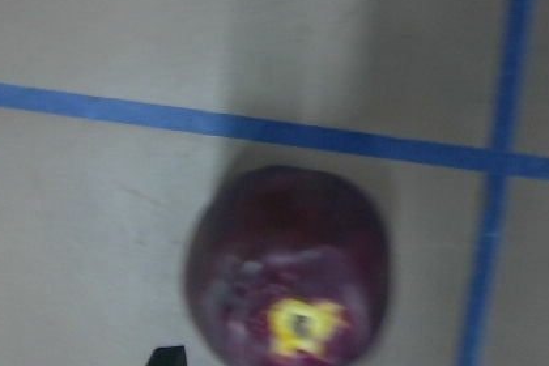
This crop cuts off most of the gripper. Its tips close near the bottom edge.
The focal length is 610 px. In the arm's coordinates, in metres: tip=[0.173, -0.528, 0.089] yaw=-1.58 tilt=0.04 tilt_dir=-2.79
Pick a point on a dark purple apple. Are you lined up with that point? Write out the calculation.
Dark purple apple: pixel (289, 262)
Spot straight below the gripper: (359, 305)
Offset right in the picture ~ -0.022 m
Offset up in the picture ~ 0.015 m
Picture right, in the arm's axes = (cos(yaw), sin(yaw)) = (cos(-1.58), sin(-1.58)) = (-0.009, -1.000)
Picture up, in the arm's axes = (-sin(yaw), cos(yaw)) = (1.000, -0.009)
Move = offset right * picture right + offset up * picture up = -0.022 * (-0.009, -1.000) + 0.015 * (1.000, -0.009) = (0.015, 0.022) m
New position = tip + move = (0.173, -0.528) + (0.015, 0.022) = (0.188, -0.506) m
Length of the move = sqrt(0.015**2 + 0.022**2) = 0.027 m
Lined up (within 0.02 m)? 0.027 >= 0.02, so no
